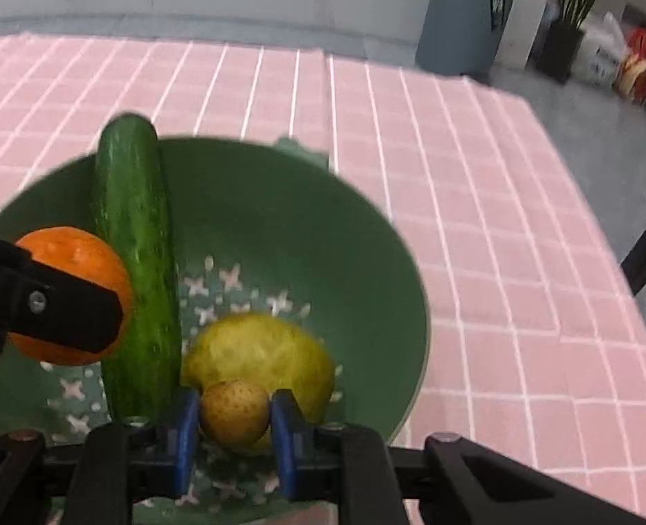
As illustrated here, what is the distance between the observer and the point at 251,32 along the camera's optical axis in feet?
4.919

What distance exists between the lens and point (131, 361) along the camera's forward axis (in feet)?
0.658

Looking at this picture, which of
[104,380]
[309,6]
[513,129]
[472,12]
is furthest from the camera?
[309,6]

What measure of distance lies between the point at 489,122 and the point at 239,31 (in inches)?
48.49

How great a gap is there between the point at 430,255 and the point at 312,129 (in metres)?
0.154

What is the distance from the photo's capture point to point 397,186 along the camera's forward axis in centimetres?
39.2

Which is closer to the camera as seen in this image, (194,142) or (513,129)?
(194,142)

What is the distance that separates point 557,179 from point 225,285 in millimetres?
340

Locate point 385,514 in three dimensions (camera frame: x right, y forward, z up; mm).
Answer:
(10, 66, -35)

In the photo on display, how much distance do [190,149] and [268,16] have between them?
58.25 inches

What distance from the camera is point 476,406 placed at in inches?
10.70

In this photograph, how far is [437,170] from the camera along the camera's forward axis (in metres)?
0.418

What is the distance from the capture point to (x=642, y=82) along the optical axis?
175.9cm

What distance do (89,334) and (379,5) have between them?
1.658 meters

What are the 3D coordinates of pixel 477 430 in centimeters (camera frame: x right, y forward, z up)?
(8.7, 26.2, -8.9)

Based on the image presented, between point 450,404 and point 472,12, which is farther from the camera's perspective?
point 472,12

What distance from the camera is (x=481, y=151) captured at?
453 mm

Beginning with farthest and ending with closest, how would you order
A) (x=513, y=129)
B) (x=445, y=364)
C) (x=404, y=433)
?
(x=513, y=129), (x=445, y=364), (x=404, y=433)

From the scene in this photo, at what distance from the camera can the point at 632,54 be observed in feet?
5.631

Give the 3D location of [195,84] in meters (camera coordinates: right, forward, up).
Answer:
(-0.114, 0.447, 0.165)

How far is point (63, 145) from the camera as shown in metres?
0.360

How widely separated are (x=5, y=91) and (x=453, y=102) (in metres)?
0.449

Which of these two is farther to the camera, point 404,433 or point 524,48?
point 524,48
